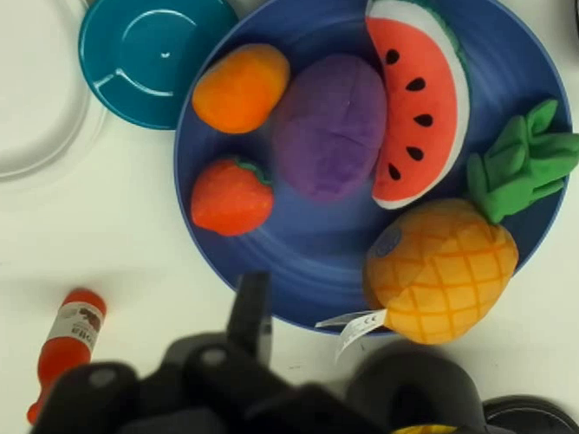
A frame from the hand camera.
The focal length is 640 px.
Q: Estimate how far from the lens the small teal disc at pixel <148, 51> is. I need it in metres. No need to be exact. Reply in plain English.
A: The estimated depth of the small teal disc at pixel <148, 51> from the camera is 0.39 metres.
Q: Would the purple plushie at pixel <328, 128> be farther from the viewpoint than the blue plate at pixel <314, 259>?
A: No.
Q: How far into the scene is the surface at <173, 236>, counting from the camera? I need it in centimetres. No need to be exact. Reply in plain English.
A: Seen from the camera, the surface at <173, 236> lies at a depth of 46 centimetres.
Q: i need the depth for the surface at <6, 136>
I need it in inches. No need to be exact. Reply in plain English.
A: The depth of the surface at <6, 136> is 17 inches.
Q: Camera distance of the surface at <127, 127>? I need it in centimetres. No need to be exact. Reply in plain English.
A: The distance from the camera to the surface at <127, 127> is 42 centimetres.
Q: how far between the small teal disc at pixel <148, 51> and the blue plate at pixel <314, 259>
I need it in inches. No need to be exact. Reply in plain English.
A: The small teal disc at pixel <148, 51> and the blue plate at pixel <314, 259> sit about 7 inches from each other.
